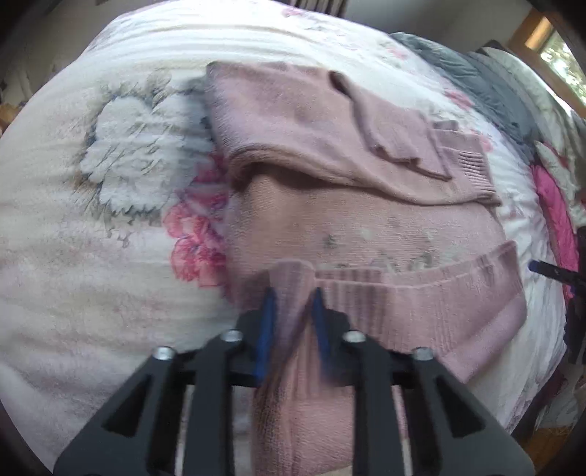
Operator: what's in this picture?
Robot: A dark robot gripper is over a dusty pink garment that lies partly folded on a white floral bedspread, with more fabric bunched up in the background.
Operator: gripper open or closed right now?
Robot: It looks closed or nearly closed, with the fingertips close together at the fabric.
Operator: What's the distance between the pink knit sweater located at (366, 227) and the floral bedspread located at (109, 256)? (Unit: mm) No need to be exact.
Robot: 195 mm
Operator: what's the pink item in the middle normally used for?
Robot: It's clothing, worn on the body.
Operator: Please tell me the depth of the pink knit sweater located at (366, 227) as seen from the camera. (Unit: mm) No need to be exact.
Robot: 177 mm
Operator: Could you estimate how far the spot at (333, 294) is from the camera? (Unit: mm) No need to be exact.
Robot: 142 mm
